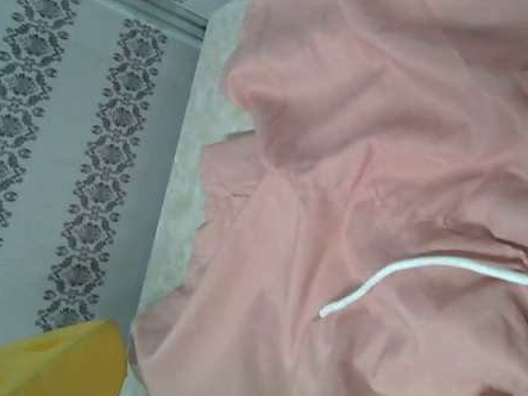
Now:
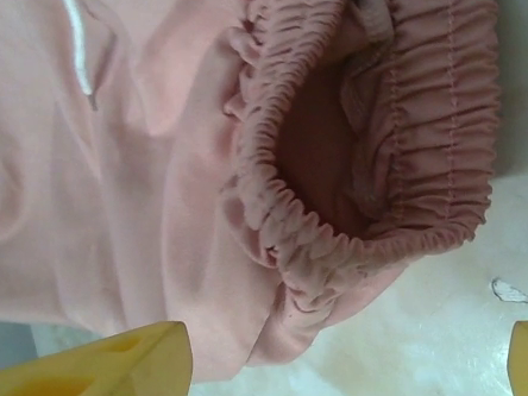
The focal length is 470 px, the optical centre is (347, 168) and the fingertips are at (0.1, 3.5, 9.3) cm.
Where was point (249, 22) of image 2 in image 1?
out of view
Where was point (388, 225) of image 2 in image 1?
out of view
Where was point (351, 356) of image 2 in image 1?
out of view
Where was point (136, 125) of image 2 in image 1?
[361, 371]
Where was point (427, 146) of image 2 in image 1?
out of view
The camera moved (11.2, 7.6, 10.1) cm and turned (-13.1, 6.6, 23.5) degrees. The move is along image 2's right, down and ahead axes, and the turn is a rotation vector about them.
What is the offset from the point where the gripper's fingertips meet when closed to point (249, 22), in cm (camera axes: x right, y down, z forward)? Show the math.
In image 1: out of view, so can't triangulate
Depth by eye ≈ 13.4 cm
Right of the camera = (x - centre x) · depth / focal length = (249 - 347) · 13.4 / 470 = -2.8 cm
Down from the camera = (y - centre y) · depth / focal length = (22 - 168) · 13.4 / 470 = -4.2 cm
Offset = (right, down, depth) - fingertips = (-2.8, -4.2, 13.4) - (0.1, 3.5, 9.3) = (-2.9, -7.7, 4.1) cm
Between the fingers? no
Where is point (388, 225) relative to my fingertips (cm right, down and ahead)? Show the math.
In image 1: out of view, so can't triangulate
Depth by eye ≈ 11.3 cm
Right of the camera = (x - centre x) · depth / focal length = (388 - 347) · 11.3 / 470 = 1.0 cm
Down from the camera = (y - centre y) · depth / focal length = (225 - 168) · 11.3 / 470 = 1.4 cm
Offset = (right, down, depth) - fingertips = (1.0, 1.4, 11.3) - (0.1, 3.5, 9.3) = (0.9, -2.1, 2.0) cm
Between the fingers? no
